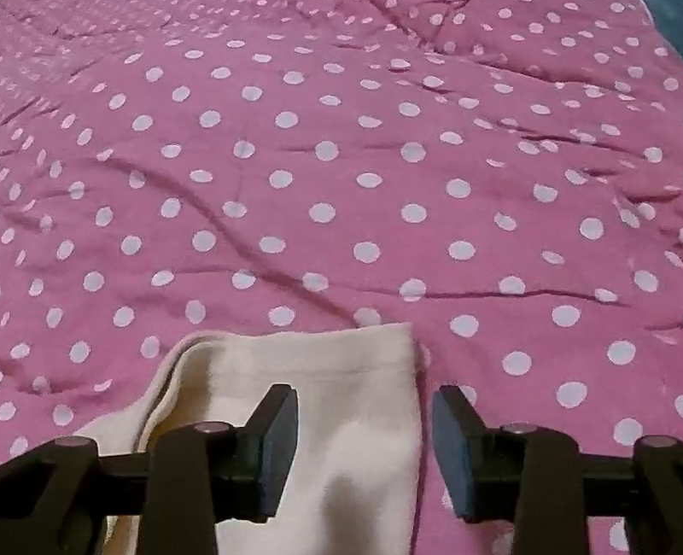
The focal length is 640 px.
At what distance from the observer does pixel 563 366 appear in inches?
8.13

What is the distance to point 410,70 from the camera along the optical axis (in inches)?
12.92

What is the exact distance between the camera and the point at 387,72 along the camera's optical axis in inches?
12.48

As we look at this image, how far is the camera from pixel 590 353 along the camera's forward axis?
0.680 feet

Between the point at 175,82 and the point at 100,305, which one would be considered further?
the point at 175,82

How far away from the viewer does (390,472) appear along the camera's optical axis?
0.645ft

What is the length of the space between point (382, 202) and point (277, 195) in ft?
0.147

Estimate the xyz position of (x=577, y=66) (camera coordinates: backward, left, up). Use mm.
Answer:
(-379, -154, 137)

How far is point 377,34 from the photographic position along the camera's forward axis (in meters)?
0.470

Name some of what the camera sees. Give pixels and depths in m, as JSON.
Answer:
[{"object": "pink polka-dot quilt", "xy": [278, 134], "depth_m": 0.280}]

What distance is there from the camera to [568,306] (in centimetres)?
22.2

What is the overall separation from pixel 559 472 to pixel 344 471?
12.4 cm

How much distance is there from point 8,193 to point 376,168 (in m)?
0.211

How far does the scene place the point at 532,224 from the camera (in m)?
0.248

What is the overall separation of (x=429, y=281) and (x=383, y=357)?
42 millimetres

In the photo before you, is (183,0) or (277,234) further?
(183,0)

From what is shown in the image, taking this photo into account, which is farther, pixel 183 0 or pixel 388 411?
pixel 183 0

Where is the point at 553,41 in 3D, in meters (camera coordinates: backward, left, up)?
(-0.399, -0.146, 0.162)
